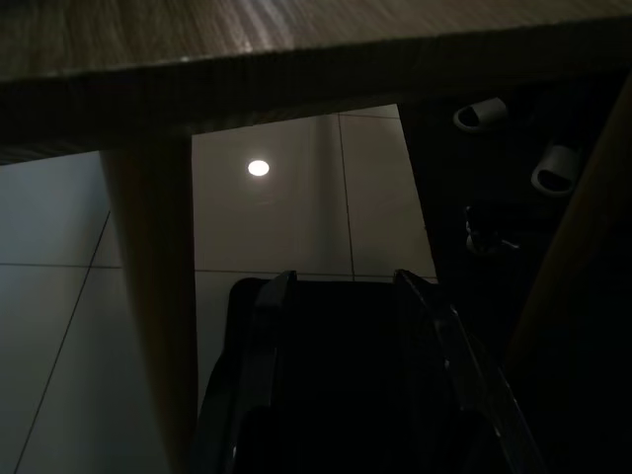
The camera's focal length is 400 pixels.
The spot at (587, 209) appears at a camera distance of 18.2 inches.
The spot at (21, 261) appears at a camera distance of 32.7 inches.
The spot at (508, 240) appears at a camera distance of 35.3 inches.
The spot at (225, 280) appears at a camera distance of 33.4 inches.
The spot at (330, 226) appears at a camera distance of 37.4 inches.
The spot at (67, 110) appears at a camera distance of 4.6 inches.
